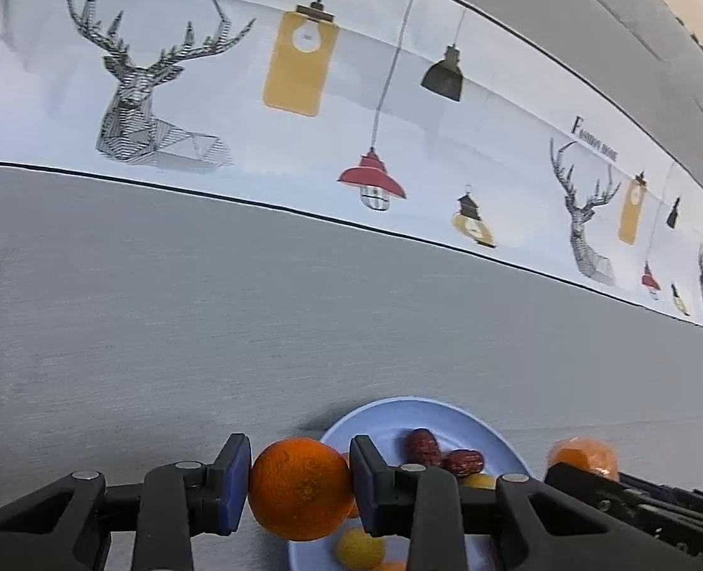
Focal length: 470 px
Can you measure the blue plate at (496, 444) to the point at (216, 91)?
Answer:
roughly 40.1 cm
hey which is further back, the point at (216, 91) or the blue plate at (496, 444)
Answer:
the point at (216, 91)
What's the z-distance of the point at (372, 397) from the camera?
Answer:
roughly 32.3 cm
I want the one farther from the camera, the point at (240, 357) or the point at (498, 212).
Answer:
the point at (498, 212)
Give the depth of the point at (28, 380) relative to the camera.
Answer:
roughly 21.5 cm
